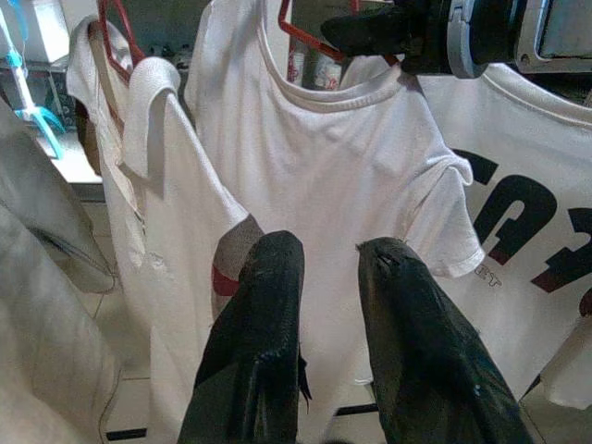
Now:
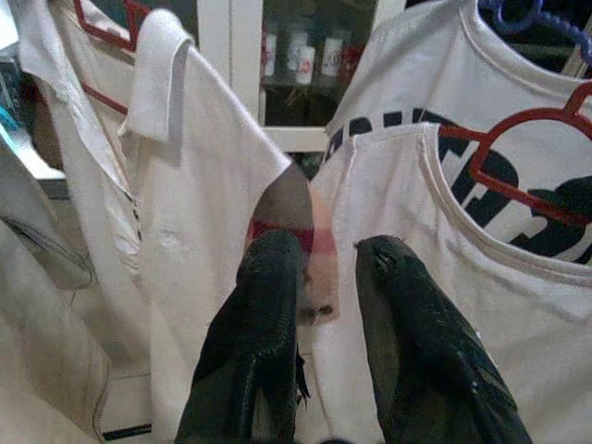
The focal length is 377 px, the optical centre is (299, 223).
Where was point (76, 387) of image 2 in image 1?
[85, 391]
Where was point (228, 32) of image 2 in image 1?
hidden
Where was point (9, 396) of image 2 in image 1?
[15, 400]
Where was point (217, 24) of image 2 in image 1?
hidden
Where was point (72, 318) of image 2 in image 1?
[88, 325]
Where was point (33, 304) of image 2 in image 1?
[52, 311]
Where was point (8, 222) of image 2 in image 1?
[40, 230]
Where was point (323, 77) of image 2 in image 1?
hidden
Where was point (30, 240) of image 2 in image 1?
[59, 248]
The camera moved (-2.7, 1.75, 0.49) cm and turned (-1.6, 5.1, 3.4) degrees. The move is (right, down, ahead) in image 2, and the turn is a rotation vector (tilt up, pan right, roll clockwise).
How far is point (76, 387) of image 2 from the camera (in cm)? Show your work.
In image 1: (85, 391)
Lens distortion: small
Corrected for the turn = (85, 391) rotated by (1.6, -5.1, -3.4) degrees = (52, 401)
Parallax in x = 52 - 76 = -24 px
Pixels from centre = 52 - 299 = -247 px
Depth = (focal length × move right - pixels from centre × move ahead) / parallax = (377 × (-2.7) - (-247) × 0.49) / (-24) = (-1017.9 - (-121.03)) / (-24) = -896.87 / (-24) = 37.4 cm
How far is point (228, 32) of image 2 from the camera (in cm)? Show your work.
In image 1: hidden, so can't triangulate
Depth by eye ≈ 75.4 cm
